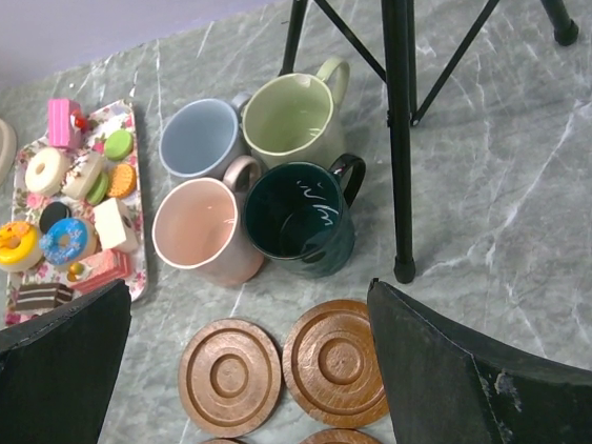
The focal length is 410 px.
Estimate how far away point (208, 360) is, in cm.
41.2
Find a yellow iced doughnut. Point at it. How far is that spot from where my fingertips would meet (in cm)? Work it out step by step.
Where the fingertips would meet: pixel (248, 289), depth ≈ 14.9 cm
Yellow iced doughnut: pixel (16, 250), depth ≈ 52.6 cm
Forward = object depth - fingertip depth = 52.6 - 14.9 = 37.7 cm
Right of the fingertips ≈ -31.1 cm
Down from the fingertips ≈ -0.2 cm
Distance = √(forward² + right² + down²) = √(37.7² + (-31.1)² + (-0.2)²) = 48.9 cm
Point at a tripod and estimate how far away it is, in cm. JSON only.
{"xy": [406, 113], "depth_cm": 26.3}
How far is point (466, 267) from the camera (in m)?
0.36
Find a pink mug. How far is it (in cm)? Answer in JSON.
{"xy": [200, 239], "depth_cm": 43.1}
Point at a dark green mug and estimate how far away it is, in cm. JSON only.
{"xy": [299, 223], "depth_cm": 41.3}
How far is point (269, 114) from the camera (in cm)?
41.0
